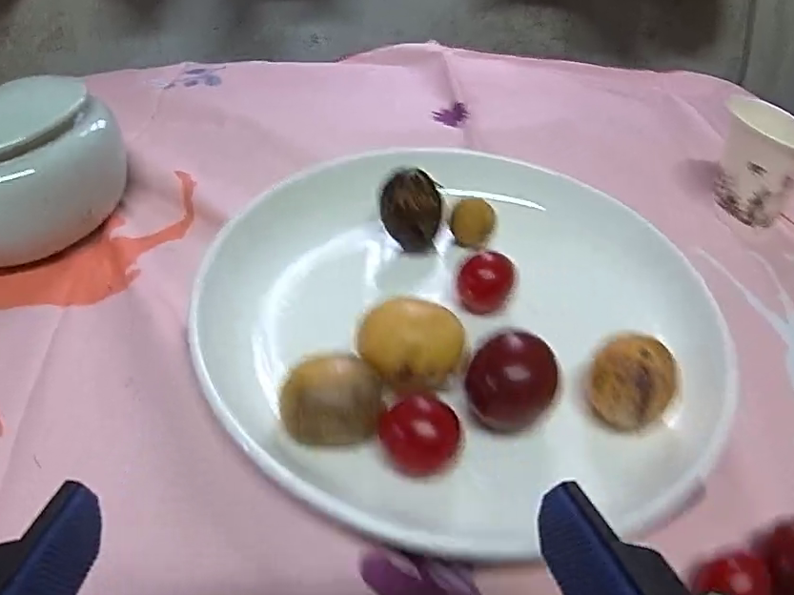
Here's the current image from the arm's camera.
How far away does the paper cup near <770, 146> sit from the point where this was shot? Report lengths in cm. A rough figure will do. ~28 centimeters
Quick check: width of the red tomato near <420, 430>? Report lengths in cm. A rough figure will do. ~3 centimeters
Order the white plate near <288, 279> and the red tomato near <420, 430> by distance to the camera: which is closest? the red tomato
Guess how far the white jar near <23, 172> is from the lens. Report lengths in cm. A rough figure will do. ~29 centimeters
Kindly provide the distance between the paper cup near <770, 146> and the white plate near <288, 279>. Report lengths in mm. ~323 millimeters
